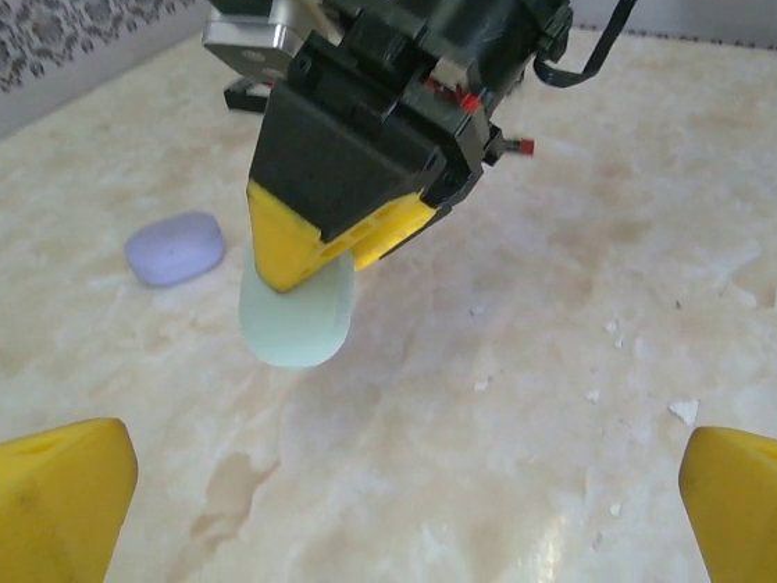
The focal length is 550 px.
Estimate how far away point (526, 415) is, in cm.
26.5
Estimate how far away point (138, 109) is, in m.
0.539
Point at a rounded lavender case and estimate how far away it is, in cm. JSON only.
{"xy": [178, 248], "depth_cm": 33.7}
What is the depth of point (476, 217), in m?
0.378
